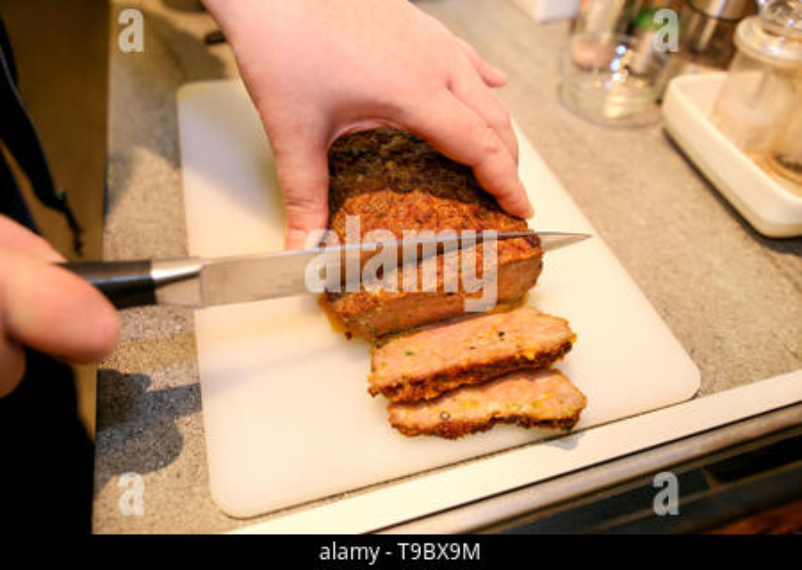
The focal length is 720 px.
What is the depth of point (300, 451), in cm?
35.0
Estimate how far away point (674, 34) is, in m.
0.530
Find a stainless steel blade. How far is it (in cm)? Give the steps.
Pixel: (335, 257)
Opposite edges: (200, 285), (589, 236)
Size in the image = √((589 - 200)² + (285 - 236)²) = 392 px
Actual size ≈ 18.9 cm
Depth = focal length · actual size / size in the image = 720 · 18.9 / 392 = 34.7 cm
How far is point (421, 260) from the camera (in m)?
0.367
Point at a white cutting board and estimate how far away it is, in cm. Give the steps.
Pixel: (321, 373)
Opposite edges: (196, 312), (695, 383)
Size in the image = √((695 - 196)² + (383 - 312)²) = 504 px
Actual size ≈ 26.9 cm
Depth = focal length · actual size / size in the image = 720 · 26.9 / 504 = 38.4 cm
